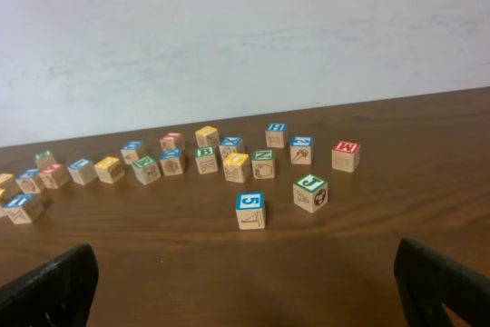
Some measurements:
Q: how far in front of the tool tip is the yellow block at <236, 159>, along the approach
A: Approximately 30.6 cm.
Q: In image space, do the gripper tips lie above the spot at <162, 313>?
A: Yes.
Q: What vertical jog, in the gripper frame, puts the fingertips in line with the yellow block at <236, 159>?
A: Down: 9.7 cm.
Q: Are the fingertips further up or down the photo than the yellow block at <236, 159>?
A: Down.
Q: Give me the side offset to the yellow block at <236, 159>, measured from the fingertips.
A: Left: 0.8 cm.
